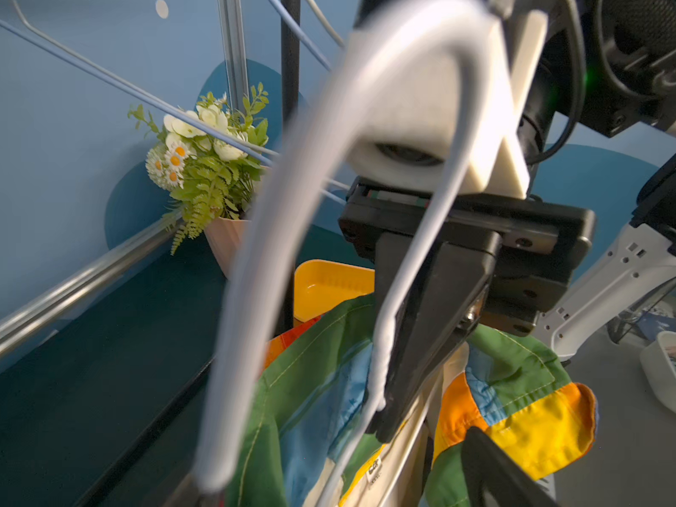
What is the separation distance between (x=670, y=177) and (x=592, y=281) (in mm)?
133

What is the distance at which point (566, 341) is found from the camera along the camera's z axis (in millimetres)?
402

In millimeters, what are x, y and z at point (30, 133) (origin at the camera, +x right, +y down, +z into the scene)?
(-416, -152, 402)

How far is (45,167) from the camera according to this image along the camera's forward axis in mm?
427

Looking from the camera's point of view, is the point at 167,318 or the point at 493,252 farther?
the point at 167,318

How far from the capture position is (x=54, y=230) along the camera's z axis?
0.462 m

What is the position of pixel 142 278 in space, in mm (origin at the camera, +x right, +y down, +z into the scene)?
(-393, 49, 575)

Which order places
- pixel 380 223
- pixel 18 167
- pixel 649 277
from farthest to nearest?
pixel 18 167 → pixel 649 277 → pixel 380 223

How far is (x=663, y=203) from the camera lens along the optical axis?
1.071ft

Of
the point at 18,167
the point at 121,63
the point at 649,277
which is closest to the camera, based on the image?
the point at 649,277

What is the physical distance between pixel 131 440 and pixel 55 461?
0.086 meters

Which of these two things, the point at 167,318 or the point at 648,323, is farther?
the point at 648,323

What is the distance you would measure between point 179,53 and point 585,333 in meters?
0.804

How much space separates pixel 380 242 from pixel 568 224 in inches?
3.01

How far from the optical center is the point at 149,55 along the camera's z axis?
0.510m

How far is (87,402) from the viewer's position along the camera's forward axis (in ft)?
1.337

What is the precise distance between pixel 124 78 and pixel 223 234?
0.912 ft

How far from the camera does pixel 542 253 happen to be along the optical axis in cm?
11.8

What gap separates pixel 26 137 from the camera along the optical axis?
40.1cm

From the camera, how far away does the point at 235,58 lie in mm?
653

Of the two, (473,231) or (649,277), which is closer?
(473,231)

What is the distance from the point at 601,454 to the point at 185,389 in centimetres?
69.4

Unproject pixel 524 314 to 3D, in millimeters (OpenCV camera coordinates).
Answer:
(93, 29, 139)
